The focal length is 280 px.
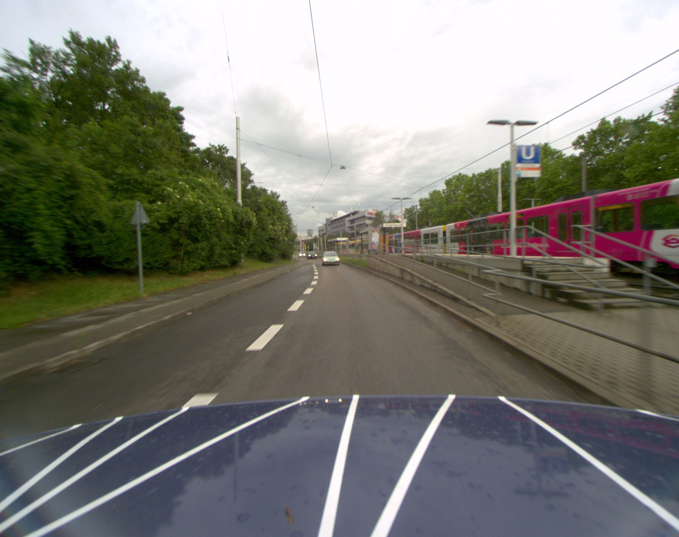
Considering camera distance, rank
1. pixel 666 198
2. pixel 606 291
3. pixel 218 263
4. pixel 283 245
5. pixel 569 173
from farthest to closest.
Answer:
pixel 569 173 > pixel 283 245 > pixel 218 263 > pixel 666 198 > pixel 606 291

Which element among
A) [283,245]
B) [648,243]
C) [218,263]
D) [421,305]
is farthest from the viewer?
[283,245]

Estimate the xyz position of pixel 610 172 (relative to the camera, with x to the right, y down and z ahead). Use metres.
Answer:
(30.02, -10.56, 28.92)

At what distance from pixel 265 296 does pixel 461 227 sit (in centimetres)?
1728

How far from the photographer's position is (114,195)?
12604 millimetres

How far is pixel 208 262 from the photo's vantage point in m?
17.1

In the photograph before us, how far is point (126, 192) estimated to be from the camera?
12849mm

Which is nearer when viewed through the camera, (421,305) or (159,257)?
(421,305)

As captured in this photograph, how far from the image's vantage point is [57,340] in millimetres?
5876

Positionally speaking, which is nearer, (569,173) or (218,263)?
(218,263)

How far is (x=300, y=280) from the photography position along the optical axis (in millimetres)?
17153

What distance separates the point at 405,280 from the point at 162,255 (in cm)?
1049

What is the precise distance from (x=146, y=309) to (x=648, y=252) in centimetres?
1679

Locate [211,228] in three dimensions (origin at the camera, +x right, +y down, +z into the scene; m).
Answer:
(-6.49, -2.09, 14.89)

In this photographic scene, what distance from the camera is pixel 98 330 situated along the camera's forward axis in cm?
659

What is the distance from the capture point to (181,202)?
12961mm

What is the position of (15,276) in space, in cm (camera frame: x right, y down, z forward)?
(-896, 19, 850)

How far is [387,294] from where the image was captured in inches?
405

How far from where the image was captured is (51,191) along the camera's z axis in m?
7.33

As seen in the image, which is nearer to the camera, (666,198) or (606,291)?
(606,291)

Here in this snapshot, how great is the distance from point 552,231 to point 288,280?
1426 centimetres

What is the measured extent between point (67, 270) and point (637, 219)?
2066 cm

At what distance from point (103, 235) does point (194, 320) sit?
547 cm
